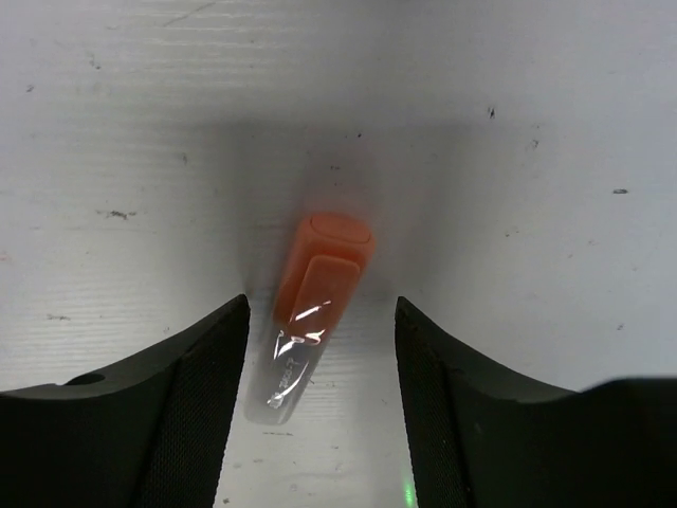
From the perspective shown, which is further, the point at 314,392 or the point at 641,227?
the point at 314,392

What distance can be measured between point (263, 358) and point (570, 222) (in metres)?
0.118

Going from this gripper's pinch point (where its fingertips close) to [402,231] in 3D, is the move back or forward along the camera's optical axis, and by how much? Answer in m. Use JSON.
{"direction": "back", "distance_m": 0.018}

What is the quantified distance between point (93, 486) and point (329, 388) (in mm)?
142

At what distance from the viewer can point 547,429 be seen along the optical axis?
0.047 meters

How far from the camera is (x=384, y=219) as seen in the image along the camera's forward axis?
128 mm

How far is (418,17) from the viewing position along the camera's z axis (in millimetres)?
90

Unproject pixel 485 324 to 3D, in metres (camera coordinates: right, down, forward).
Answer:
(0.059, 0.026, 0.166)

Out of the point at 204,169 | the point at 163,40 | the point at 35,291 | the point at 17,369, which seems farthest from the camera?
the point at 17,369

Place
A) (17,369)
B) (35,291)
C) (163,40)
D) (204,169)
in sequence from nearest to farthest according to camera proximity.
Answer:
1. (163,40)
2. (204,169)
3. (35,291)
4. (17,369)

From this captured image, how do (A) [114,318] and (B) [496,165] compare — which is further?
(A) [114,318]

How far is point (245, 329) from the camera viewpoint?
144mm

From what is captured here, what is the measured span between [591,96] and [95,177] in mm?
133

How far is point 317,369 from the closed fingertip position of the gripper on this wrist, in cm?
4.7

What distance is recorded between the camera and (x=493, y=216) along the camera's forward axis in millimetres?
128

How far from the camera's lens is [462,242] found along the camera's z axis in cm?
13.5

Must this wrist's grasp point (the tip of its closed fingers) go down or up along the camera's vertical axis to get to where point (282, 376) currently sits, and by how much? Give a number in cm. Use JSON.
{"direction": "down", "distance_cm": 2.7}

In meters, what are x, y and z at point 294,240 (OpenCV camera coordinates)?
(-0.014, -0.006, 0.132)

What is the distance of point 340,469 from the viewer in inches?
10.45

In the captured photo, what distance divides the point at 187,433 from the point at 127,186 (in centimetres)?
7.0

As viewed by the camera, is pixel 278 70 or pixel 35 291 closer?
pixel 278 70

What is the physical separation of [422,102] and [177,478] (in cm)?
10.2

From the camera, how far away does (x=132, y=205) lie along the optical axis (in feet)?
0.398

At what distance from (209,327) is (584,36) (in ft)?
0.380

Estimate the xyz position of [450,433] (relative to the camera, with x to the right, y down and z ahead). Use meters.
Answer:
(0.021, 0.032, 0.076)

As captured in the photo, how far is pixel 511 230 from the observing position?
0.132 m

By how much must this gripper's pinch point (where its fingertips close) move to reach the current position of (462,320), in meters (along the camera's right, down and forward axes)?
(0.055, 0.007, 0.014)
